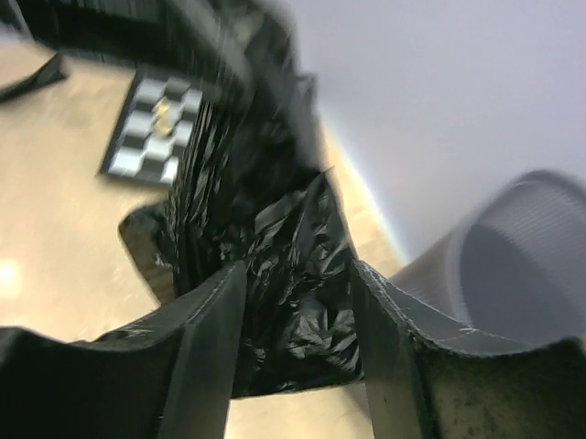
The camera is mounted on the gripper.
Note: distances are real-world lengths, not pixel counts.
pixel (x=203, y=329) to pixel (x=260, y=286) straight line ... 5.9 centimeters.
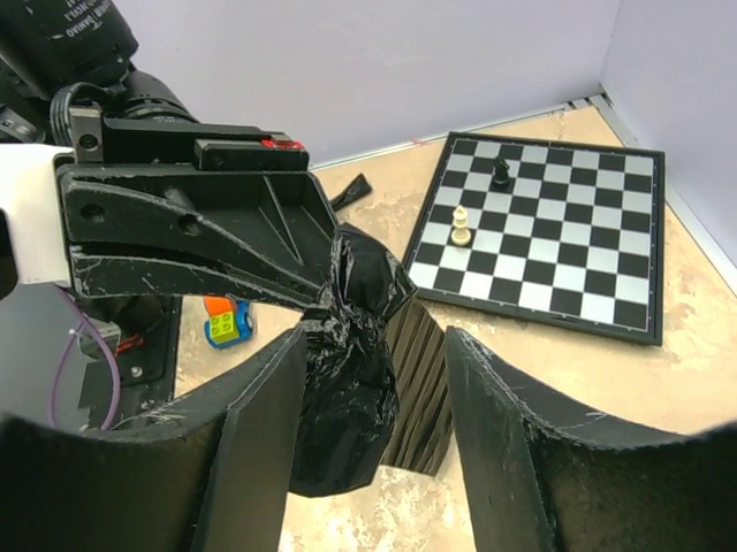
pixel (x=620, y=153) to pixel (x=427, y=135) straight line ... 32.1 centimeters.
